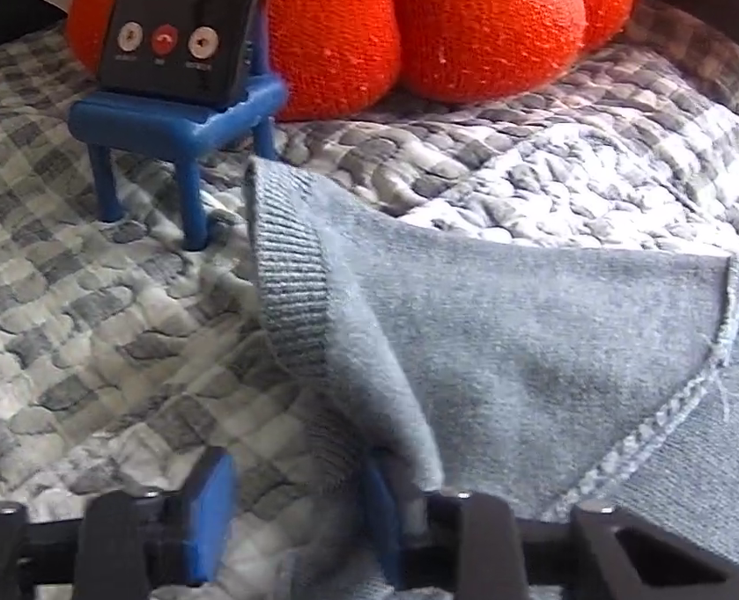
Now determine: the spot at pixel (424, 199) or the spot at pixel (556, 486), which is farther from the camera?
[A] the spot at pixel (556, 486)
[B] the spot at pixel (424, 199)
B
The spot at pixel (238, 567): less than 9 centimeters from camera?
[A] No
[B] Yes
A
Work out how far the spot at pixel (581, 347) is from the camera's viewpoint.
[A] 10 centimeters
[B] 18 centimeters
B
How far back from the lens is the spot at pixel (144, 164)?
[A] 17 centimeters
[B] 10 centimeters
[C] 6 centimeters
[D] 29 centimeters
D
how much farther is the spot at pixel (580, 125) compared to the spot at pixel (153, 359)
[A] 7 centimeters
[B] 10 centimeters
B
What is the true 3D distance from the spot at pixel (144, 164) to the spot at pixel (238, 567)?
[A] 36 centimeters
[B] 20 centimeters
B
